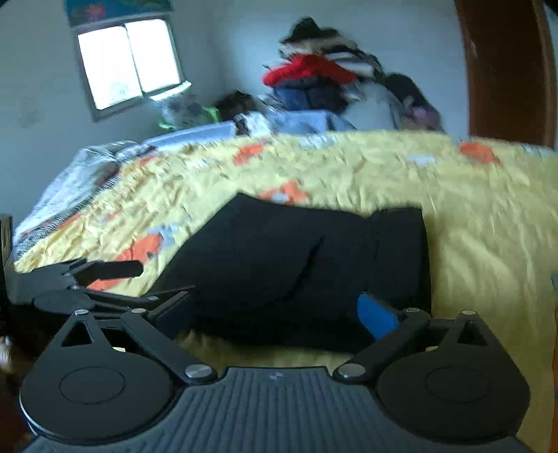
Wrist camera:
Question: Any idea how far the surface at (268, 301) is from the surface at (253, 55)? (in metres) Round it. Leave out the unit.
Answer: 2.92

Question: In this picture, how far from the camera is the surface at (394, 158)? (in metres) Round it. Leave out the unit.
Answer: 0.45

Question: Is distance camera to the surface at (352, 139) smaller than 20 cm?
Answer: No.

